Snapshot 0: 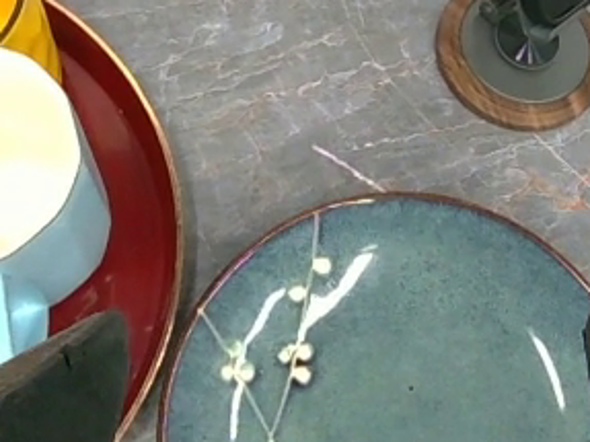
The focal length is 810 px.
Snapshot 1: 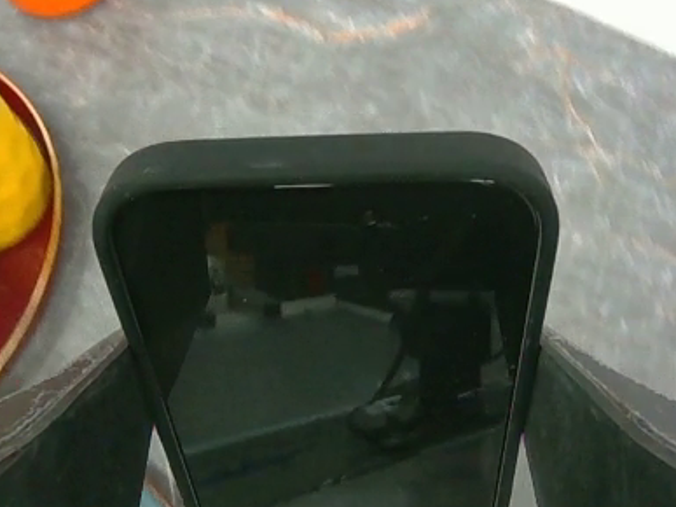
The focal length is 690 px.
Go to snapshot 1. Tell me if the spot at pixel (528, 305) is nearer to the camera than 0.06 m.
No.
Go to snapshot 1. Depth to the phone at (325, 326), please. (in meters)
About 0.125 m.
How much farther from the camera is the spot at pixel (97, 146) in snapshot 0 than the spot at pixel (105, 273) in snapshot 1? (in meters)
0.274 m.
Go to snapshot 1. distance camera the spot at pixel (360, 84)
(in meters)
About 0.458 m.
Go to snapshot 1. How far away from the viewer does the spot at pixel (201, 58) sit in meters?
About 0.474 m.
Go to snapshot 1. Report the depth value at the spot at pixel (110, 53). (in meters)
About 0.480 m.
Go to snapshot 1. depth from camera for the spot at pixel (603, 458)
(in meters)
About 0.096 m.
